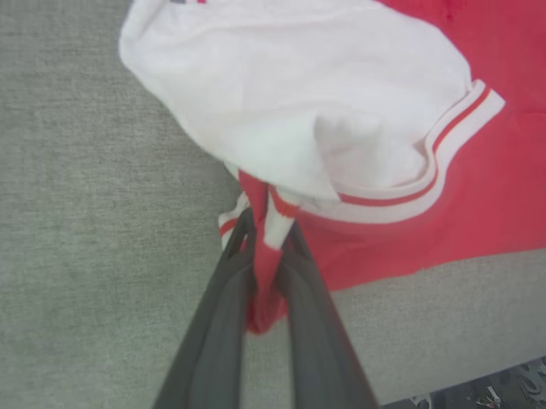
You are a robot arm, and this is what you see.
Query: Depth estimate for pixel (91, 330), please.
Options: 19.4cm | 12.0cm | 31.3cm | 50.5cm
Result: 12.0cm
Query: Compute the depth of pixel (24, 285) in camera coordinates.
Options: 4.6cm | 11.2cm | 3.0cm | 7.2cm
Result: 11.2cm
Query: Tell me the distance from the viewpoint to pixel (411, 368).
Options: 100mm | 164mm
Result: 164mm
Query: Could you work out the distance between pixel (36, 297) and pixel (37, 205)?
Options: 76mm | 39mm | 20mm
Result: 39mm
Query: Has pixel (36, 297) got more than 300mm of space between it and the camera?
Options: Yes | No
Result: No
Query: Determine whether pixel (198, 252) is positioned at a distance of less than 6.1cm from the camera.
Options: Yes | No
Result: No
